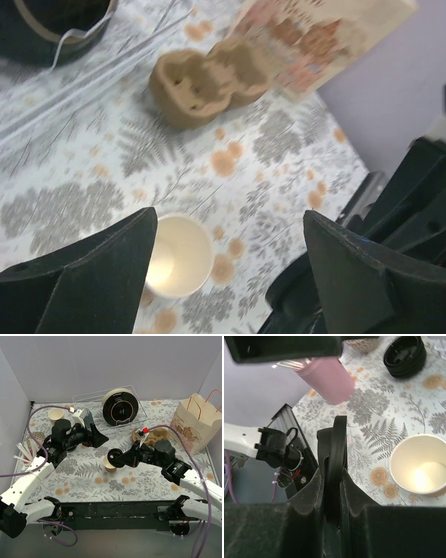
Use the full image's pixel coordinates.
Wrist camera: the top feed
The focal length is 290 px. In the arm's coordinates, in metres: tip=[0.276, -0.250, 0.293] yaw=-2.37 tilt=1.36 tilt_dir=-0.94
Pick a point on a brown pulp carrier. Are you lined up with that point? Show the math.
Brown pulp carrier: pixel (204, 82)
Spot straight below the gripper: (110, 273)
Offset right in the picture: about 0.073 m
Offset up in the picture: about 0.285 m
Picture right, in the arm's axes = (cos(yaw), sin(yaw)) = (cos(-2.37), sin(-2.37)) = (-0.717, -0.697)
Picture up, in the arm's axes = (-sin(yaw), cos(yaw)) = (0.697, -0.717)
Move = offset right * picture right + offset up * picture up = 0.073 * (-0.717, -0.697) + 0.285 * (0.697, -0.717) = (0.146, -0.255) m
Target = tip + move = (0.276, -0.250) + (0.146, -0.255) = (0.422, -0.505) m
Distance to move = sqrt(0.146^2 + (-0.255)^2) = 0.294 m
Lined up (within 0.02 m)? 0.294 >= 0.02, so no
